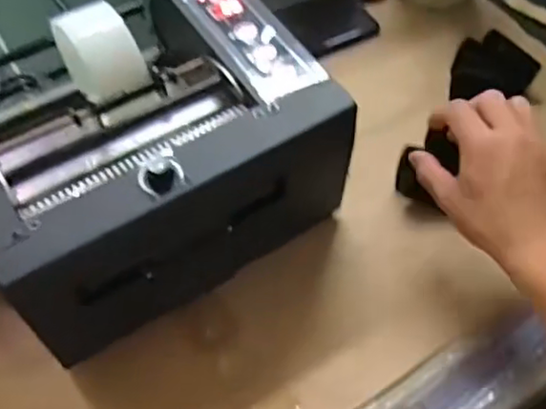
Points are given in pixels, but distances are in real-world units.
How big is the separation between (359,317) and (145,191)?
0.721ft

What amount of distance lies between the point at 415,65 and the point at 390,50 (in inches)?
1.30

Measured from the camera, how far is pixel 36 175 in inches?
17.80

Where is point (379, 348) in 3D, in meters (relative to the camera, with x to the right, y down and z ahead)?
(0.087, 0.118, 0.518)

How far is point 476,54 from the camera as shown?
25.88 inches

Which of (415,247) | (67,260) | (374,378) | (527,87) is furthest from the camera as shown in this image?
(527,87)

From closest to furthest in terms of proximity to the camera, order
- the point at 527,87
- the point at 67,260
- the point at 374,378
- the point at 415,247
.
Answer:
1. the point at 67,260
2. the point at 374,378
3. the point at 415,247
4. the point at 527,87

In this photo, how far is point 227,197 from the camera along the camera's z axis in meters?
0.445

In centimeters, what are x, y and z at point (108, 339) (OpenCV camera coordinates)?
(-11.9, 9.9, 47.6)

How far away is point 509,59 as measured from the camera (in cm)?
65.0

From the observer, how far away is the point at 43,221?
1.337ft

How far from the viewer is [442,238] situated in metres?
0.556

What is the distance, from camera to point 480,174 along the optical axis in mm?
438

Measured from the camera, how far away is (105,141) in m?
0.476

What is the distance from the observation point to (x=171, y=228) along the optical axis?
43.2 cm

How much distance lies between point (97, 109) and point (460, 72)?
0.379m

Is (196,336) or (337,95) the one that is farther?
(196,336)

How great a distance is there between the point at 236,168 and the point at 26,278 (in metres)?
0.145

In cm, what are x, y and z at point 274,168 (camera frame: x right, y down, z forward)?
(0.1, -2.6, 45.4)

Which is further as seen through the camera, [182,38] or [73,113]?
[182,38]

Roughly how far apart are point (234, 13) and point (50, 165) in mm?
181

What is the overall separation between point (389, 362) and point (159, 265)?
7.88 inches

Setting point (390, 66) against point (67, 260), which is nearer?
point (67, 260)
